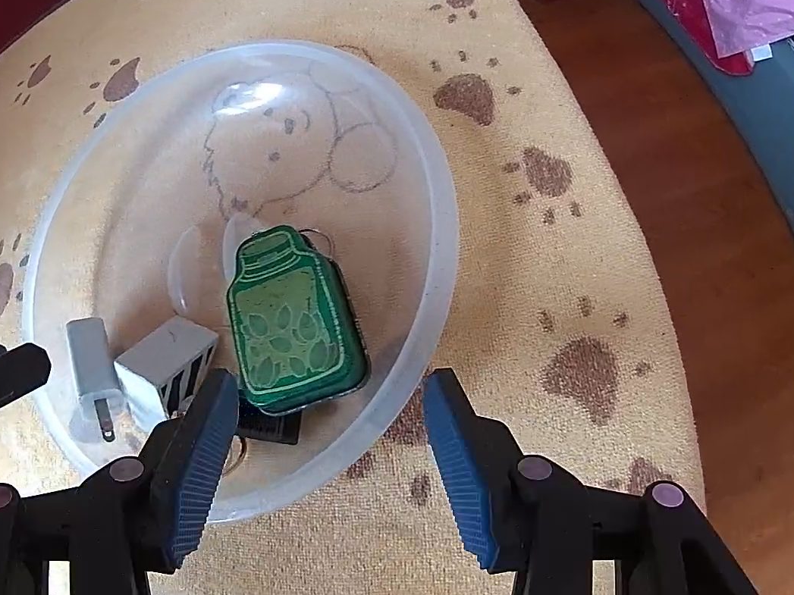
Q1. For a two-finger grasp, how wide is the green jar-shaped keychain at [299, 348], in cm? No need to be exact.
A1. 4

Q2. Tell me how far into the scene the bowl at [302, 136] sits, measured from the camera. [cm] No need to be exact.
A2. 23

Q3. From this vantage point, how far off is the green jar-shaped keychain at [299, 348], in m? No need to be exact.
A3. 0.15

